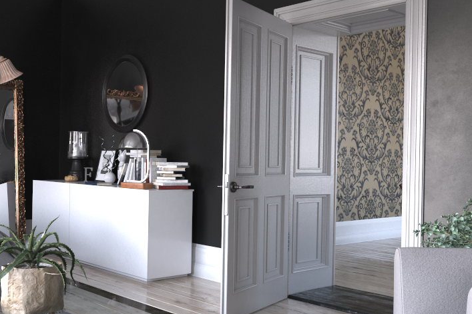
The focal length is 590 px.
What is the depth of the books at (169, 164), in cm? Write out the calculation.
Edge pixels: (155, 163), (188, 164)
True size ≈ 32.9 cm
Size in the image = √((188 − 155)² + (164 − 163)²) = 33 px
Depth = focal length × true size ÷ size in the image = 590 × 32.9 ÷ 33 = 588.2 cm
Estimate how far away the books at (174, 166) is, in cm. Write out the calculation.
Edge pixels: (157, 166), (188, 166)
True size ≈ 31.2 cm
Size in the image = 188 − 157 = 31 px
Depth = focal length × true size ÷ size in the image = 590 × 31.2 ÷ 31 = 593.8 cm
